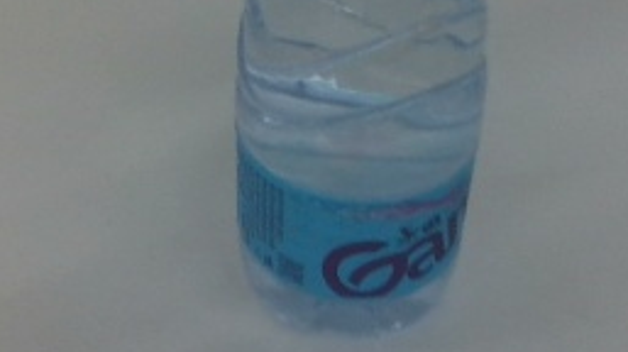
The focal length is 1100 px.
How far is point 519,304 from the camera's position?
0.335 metres

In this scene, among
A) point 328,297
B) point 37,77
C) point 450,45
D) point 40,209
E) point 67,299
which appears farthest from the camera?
point 37,77

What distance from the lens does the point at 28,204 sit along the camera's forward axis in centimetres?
35.9

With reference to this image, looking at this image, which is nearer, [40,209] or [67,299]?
[67,299]

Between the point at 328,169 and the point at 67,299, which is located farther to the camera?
the point at 67,299

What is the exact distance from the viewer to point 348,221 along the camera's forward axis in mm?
285

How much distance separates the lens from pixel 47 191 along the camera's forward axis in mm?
364

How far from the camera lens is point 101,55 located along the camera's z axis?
41.8 cm

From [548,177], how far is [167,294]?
5.34 inches

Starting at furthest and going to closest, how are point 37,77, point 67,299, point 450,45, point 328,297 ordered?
point 37,77, point 67,299, point 328,297, point 450,45

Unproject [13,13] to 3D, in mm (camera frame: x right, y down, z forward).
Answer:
(-118, -64, 437)

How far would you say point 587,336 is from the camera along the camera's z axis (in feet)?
1.072

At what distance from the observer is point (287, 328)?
1.070 feet

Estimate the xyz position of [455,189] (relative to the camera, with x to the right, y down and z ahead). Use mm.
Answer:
(38, 4, 295)

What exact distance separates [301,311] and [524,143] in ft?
0.388

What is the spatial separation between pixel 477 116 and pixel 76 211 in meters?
0.138

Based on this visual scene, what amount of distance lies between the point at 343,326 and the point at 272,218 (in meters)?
0.043

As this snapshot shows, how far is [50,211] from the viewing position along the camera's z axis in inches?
14.07

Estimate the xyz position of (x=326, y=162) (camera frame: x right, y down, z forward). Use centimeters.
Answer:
(0.3, -0.3, 27.7)

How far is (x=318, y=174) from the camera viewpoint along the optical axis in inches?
10.99

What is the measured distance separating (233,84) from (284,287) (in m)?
0.120

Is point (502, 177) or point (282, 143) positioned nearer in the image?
point (282, 143)

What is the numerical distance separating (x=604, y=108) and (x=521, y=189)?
0.056 metres
